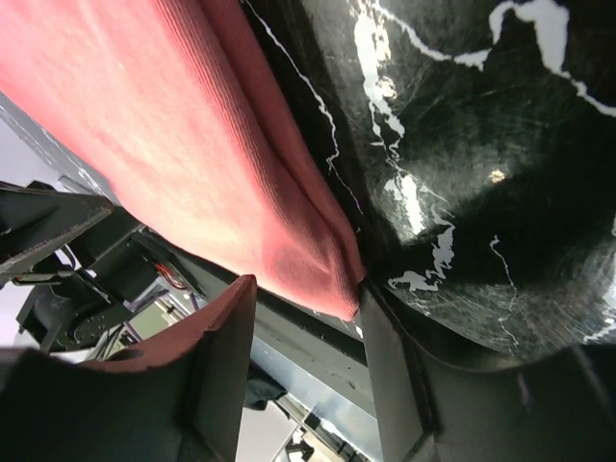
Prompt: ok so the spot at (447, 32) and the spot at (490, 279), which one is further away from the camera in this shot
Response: The spot at (490, 279).

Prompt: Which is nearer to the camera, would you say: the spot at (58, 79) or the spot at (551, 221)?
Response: The spot at (551, 221).

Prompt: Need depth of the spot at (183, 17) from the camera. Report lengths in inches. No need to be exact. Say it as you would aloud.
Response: Three inches.

